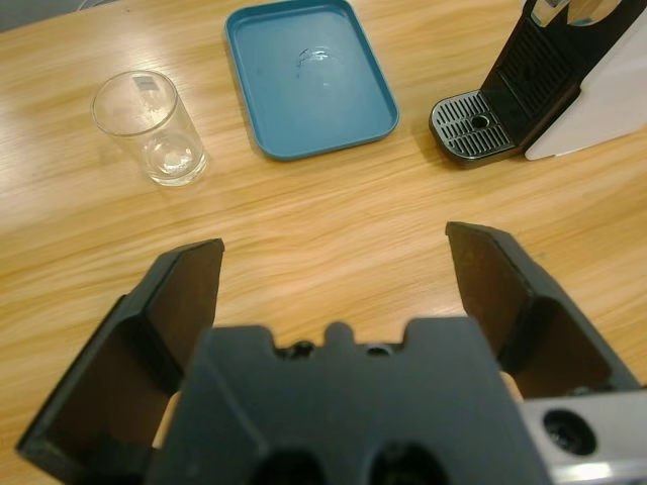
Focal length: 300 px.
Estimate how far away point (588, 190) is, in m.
0.340
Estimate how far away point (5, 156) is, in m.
0.322
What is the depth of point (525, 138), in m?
0.312
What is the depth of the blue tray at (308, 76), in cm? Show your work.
Physical size ≈ 17.5 cm
Edges: (239, 93), (374, 56)
Size in the image = √((374 − 239)² + (93 − 56)²) = 140 px
Distance from the camera = focal length × physical size / size in the image = 300 × 17.5 / 140 = 37.5 cm
